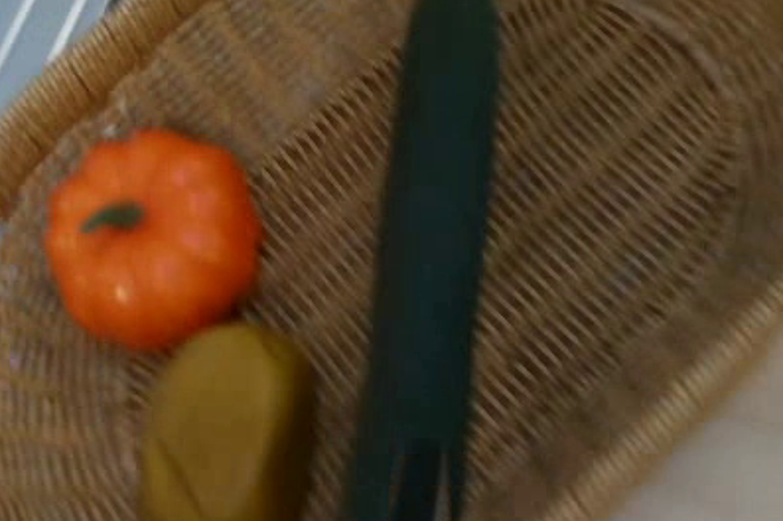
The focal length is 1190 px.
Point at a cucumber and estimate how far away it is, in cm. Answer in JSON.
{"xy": [434, 267], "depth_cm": 39.5}
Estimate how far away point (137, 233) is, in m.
0.431
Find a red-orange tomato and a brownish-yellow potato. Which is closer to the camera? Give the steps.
Red-orange tomato: at (154, 235), depth: about 43.0 cm
Brownish-yellow potato: at (229, 452), depth: about 38.7 cm
Comparison: 38.7 < 43.0
Answer: brownish-yellow potato
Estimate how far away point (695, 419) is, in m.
0.338
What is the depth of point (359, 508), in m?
0.364
